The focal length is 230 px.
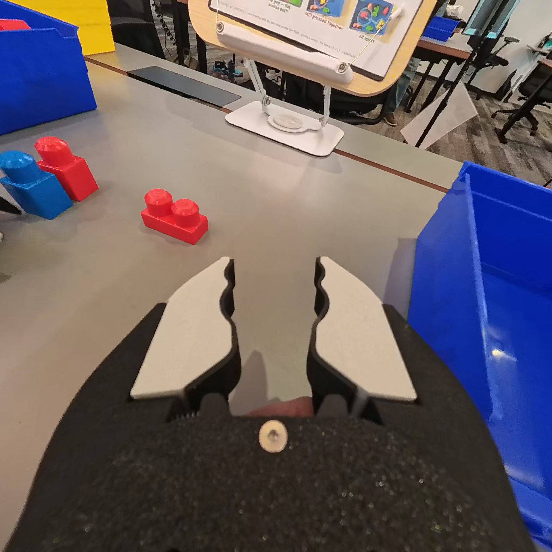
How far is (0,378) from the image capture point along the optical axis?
0.160 metres

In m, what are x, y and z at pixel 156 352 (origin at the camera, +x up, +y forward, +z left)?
(-0.024, 0.071, 0.037)

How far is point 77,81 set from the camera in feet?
1.196

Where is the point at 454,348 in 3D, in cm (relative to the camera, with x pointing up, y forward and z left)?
(-4.4, 14.0, -10.8)

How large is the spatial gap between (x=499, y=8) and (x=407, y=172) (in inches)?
58.46

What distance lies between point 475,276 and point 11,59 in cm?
55.8

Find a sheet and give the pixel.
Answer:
(322, 29)

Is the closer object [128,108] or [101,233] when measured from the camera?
[101,233]

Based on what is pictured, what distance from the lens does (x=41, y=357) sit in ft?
0.562

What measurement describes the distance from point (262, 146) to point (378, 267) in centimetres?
30.8

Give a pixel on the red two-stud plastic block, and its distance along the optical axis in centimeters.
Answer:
(174, 216), 23.8 centimeters

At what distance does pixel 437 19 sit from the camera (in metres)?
1.660

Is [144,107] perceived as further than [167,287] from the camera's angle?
Yes

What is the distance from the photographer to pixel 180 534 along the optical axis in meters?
0.037

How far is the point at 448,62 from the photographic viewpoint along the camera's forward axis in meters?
1.696

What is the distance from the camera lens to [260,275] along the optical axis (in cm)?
24.9

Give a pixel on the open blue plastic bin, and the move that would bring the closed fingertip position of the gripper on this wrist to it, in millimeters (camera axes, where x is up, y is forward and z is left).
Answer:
(448, 298), offset (-26, 29, -128)

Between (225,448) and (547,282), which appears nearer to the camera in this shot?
(225,448)

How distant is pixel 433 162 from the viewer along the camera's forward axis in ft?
1.638

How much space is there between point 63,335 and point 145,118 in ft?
1.354
